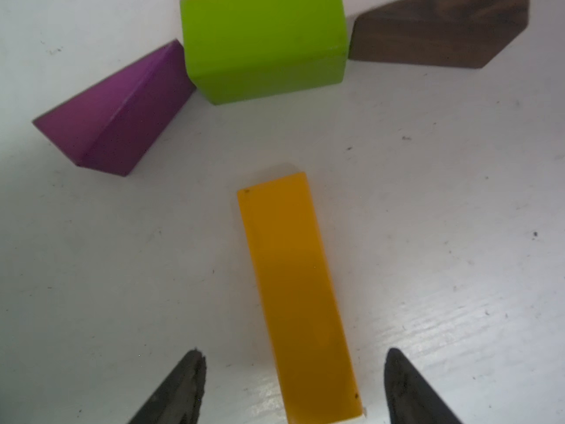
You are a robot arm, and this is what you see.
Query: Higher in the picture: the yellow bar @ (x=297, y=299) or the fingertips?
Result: The yellow bar @ (x=297, y=299).
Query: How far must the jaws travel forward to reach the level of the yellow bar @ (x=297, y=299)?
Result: 2.4 cm.
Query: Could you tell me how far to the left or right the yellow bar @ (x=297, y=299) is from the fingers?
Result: 0.1 cm right.
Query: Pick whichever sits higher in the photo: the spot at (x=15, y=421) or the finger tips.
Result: The finger tips.
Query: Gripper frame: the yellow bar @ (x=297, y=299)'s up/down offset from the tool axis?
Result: 0.3 cm up.
